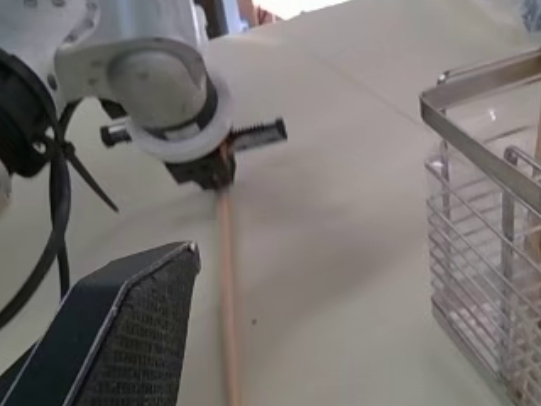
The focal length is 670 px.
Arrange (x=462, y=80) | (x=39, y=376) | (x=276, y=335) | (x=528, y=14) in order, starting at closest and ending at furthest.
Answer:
(x=39, y=376) < (x=462, y=80) < (x=276, y=335) < (x=528, y=14)

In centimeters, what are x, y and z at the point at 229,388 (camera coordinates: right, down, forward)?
(-2.1, 9.5, 34.2)

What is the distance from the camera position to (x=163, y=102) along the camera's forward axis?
36.2cm

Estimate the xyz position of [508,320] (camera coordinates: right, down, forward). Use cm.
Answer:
(10.1, 5.0, 27.6)

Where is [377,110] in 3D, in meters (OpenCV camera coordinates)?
(0.093, -0.079, 0.571)

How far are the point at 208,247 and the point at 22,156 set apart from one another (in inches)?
6.70

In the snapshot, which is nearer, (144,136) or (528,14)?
(144,136)

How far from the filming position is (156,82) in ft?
1.135

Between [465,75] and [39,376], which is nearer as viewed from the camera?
[39,376]

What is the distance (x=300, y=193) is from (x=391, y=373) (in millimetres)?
177

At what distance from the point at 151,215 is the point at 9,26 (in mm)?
210

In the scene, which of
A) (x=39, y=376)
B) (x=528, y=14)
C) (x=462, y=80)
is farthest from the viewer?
(x=528, y=14)

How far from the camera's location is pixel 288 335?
1.201 ft

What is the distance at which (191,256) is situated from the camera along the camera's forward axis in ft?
0.333

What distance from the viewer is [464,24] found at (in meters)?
0.697

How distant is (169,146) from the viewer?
0.407m

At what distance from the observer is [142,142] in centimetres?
40.6

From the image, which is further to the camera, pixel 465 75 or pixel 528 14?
pixel 528 14

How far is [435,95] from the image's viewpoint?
27.7 cm

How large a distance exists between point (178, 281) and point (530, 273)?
210 mm

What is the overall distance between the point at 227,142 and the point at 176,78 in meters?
0.108

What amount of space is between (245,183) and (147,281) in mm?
421

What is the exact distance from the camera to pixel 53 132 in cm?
31.1
